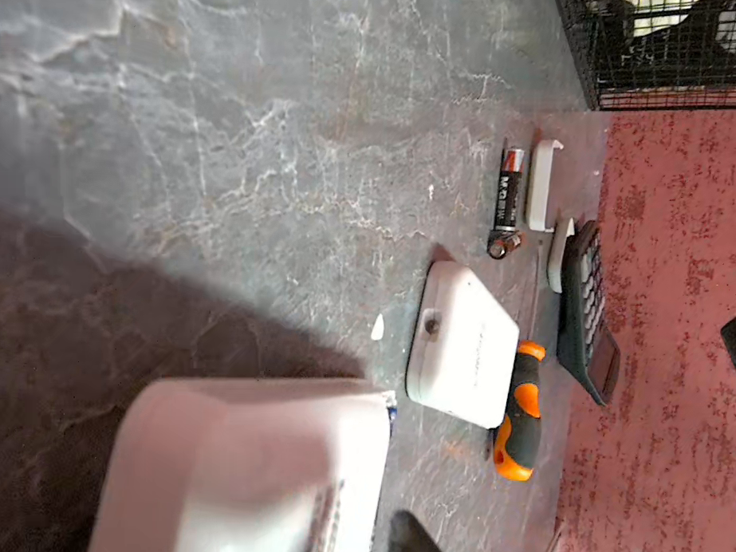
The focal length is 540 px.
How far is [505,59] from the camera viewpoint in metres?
0.292

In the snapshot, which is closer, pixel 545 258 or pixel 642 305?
pixel 545 258

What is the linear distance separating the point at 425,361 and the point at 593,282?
419 millimetres

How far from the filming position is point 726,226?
2.437 ft

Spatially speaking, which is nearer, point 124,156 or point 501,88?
point 124,156

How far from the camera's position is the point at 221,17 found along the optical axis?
0.102 m

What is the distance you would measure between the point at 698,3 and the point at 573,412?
19.04 inches

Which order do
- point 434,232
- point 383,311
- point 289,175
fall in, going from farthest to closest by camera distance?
point 434,232, point 383,311, point 289,175

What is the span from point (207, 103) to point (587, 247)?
0.518 metres

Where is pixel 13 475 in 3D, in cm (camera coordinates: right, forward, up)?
(-5.5, 7.5, -2.9)

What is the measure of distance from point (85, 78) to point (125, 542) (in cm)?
6.4

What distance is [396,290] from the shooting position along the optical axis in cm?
20.2

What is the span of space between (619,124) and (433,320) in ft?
2.206

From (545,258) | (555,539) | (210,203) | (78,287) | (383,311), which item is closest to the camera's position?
(78,287)

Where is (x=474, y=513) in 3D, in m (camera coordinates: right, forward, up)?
(0.058, 0.354, -0.131)

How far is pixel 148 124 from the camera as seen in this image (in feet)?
0.292

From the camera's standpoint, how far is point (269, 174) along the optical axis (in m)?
0.124

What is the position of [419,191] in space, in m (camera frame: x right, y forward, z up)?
(0.017, 0.209, 0.030)

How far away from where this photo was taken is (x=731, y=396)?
2.411ft

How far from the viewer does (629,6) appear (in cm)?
42.8

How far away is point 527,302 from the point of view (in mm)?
425

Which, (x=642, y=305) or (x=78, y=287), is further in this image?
(x=642, y=305)

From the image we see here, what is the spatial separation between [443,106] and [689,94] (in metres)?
0.418
